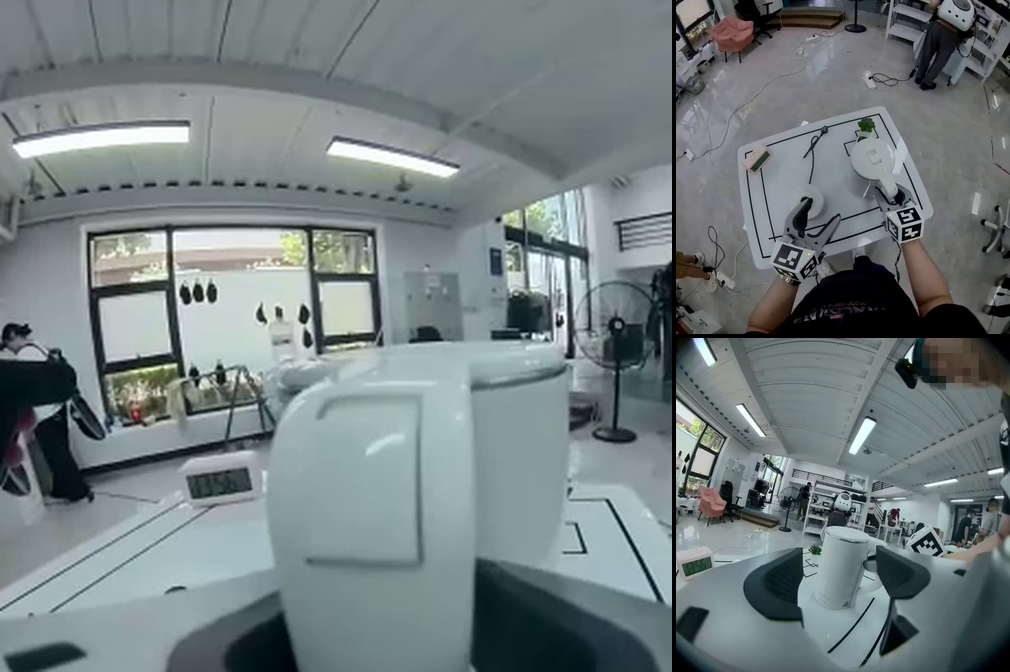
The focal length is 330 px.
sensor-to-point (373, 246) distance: 4.61 metres.
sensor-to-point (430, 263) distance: 4.54 metres.
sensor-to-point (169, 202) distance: 3.56 metres.
